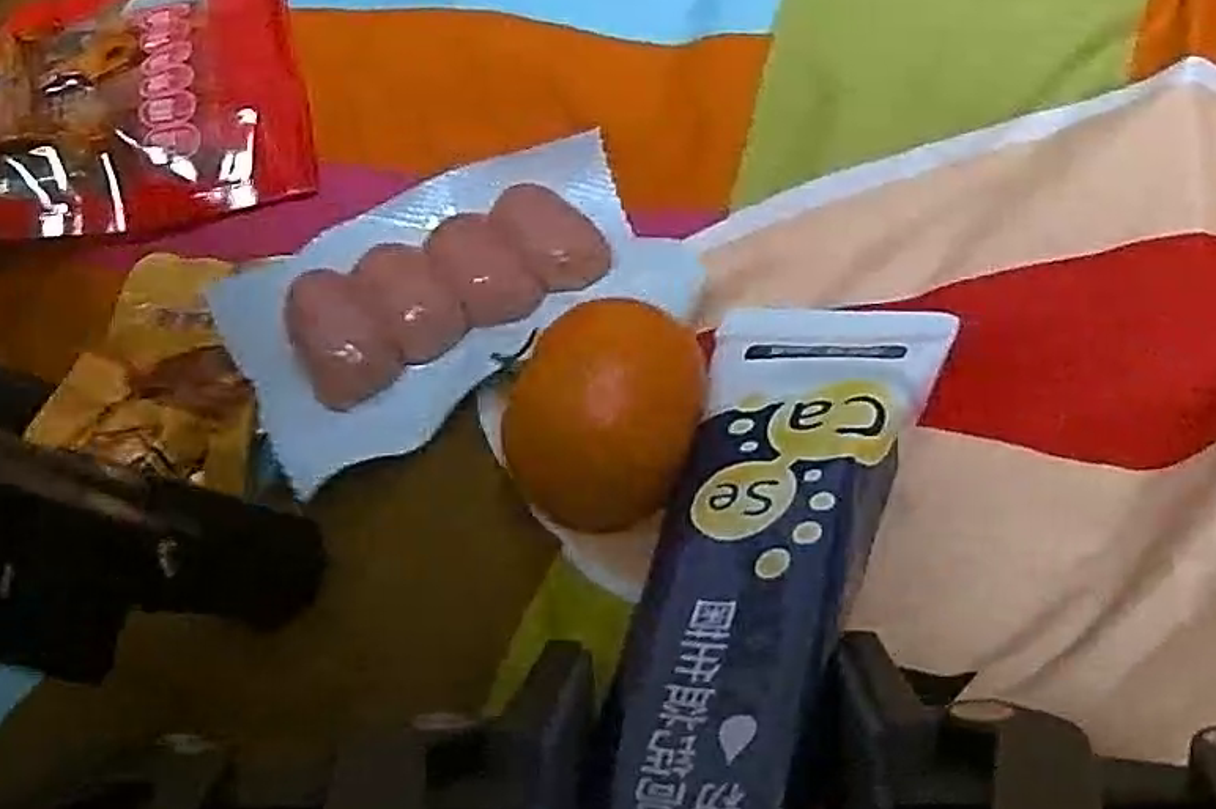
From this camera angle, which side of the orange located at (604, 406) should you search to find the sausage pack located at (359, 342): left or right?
left

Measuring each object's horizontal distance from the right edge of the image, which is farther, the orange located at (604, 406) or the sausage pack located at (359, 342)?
the sausage pack

